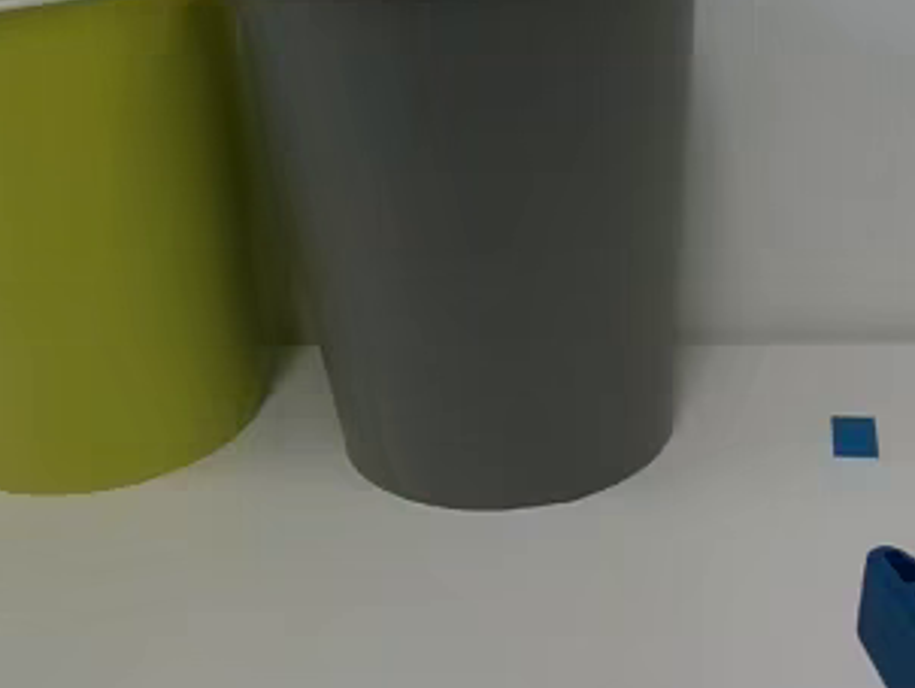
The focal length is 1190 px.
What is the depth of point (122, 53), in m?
0.487
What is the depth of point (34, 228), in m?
0.499
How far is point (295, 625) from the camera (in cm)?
44.4
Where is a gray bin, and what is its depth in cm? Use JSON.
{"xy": [483, 192], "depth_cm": 44.6}
